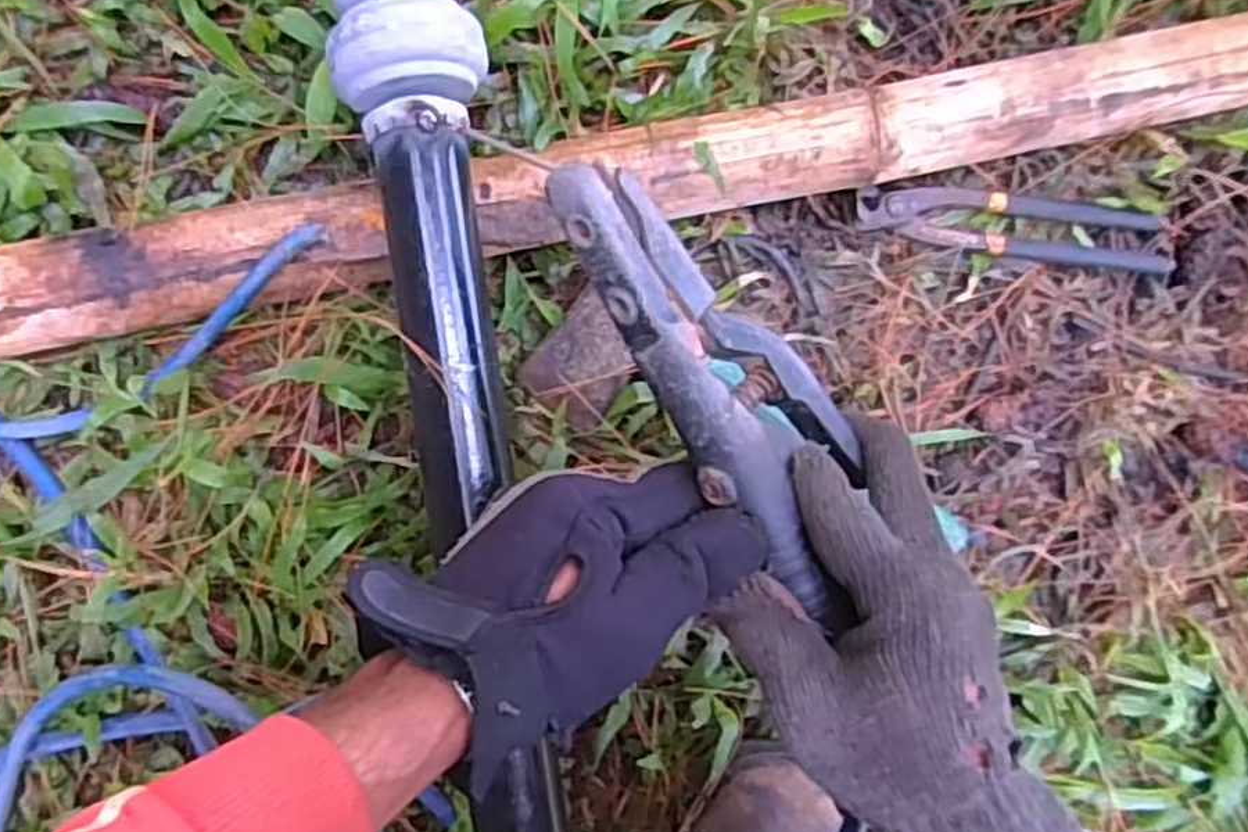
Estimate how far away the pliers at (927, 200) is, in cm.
58.3
